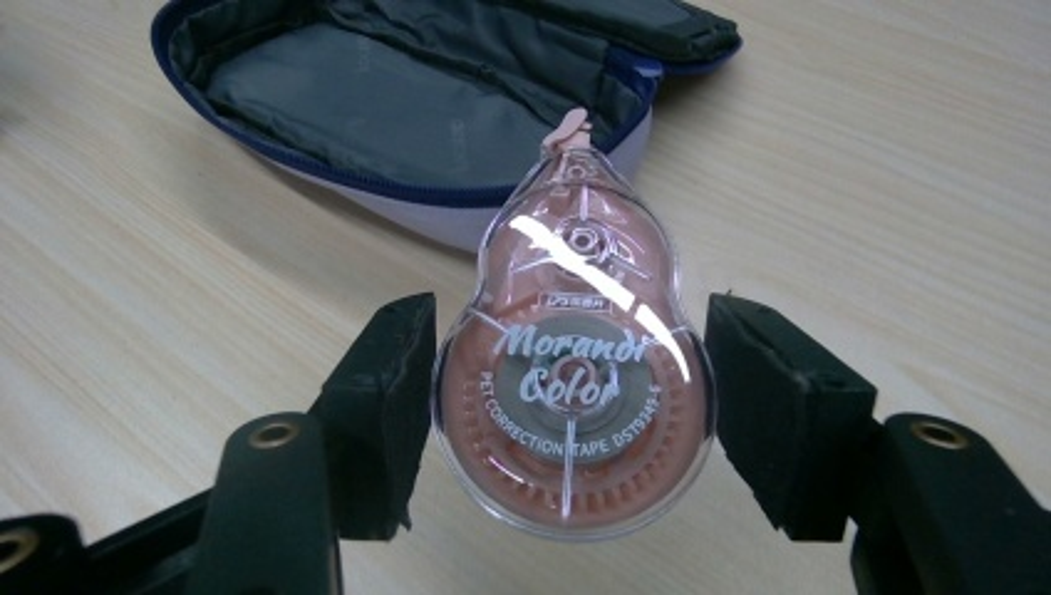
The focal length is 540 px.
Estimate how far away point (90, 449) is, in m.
0.187
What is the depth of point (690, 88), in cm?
28.5
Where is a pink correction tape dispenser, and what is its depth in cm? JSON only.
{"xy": [573, 397], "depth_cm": 8.5}
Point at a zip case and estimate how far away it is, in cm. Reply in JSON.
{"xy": [400, 97], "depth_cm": 27.0}
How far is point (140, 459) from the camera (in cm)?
18.5
